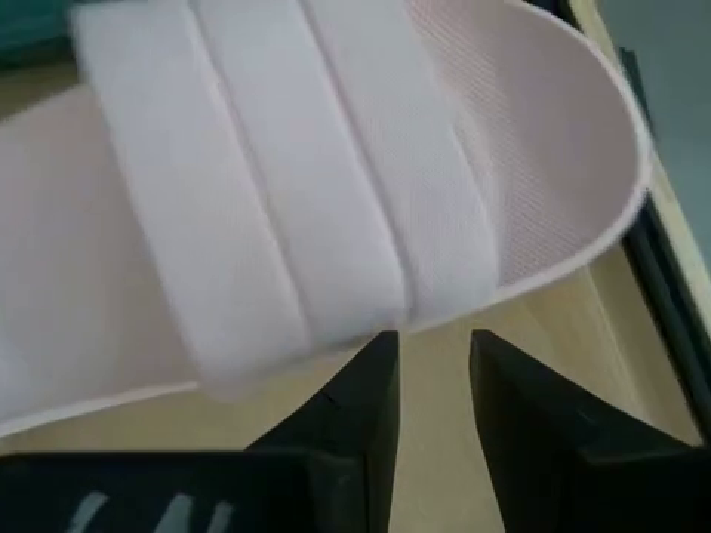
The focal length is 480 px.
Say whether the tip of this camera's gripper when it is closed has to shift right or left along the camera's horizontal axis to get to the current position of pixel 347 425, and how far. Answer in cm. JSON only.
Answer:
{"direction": "left", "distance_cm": 1.9}

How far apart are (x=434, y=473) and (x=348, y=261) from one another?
242mm

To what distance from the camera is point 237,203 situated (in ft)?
0.369

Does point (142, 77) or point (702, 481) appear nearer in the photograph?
point (702, 481)

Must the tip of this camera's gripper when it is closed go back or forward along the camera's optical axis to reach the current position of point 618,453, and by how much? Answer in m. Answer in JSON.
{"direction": "back", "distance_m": 0.053}

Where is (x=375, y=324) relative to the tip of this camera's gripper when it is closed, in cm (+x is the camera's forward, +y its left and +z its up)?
(0.8, 1.3, 0.5)

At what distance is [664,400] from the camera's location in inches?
11.75

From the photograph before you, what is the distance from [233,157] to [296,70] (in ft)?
0.083

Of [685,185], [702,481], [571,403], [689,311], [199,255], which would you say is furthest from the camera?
[685,185]

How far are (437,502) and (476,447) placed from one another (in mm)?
43

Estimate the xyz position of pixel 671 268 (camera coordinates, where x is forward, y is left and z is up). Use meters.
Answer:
(0.290, -0.200, -0.001)

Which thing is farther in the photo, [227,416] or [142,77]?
[227,416]

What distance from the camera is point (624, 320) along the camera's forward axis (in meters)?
0.302

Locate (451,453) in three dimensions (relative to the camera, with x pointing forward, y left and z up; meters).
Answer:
(0.306, -0.062, -0.121)

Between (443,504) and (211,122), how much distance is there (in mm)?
282

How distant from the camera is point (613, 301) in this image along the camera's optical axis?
30.3 cm

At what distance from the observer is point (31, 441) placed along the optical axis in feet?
1.078

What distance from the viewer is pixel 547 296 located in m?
0.307

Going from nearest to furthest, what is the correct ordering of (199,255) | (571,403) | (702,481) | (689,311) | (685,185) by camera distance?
1. (702,481)
2. (571,403)
3. (199,255)
4. (689,311)
5. (685,185)

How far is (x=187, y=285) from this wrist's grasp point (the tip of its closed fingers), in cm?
5.8

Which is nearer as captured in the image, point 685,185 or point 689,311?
point 689,311

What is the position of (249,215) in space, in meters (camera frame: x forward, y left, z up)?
(0.113, 0.024, 0.012)

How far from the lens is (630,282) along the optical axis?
30.3 centimetres

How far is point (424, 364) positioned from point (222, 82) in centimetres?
23.6

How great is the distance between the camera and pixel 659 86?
112.9cm

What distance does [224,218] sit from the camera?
0.112 meters

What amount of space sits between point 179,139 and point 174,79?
0.014m
